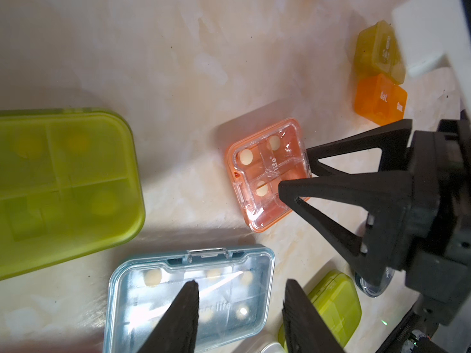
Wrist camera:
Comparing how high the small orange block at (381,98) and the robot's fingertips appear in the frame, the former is higher.
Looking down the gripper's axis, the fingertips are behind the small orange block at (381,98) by 17.0 cm.
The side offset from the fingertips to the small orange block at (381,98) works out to 14.9 cm right.
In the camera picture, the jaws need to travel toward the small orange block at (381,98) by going up.
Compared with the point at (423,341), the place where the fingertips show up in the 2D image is higher.
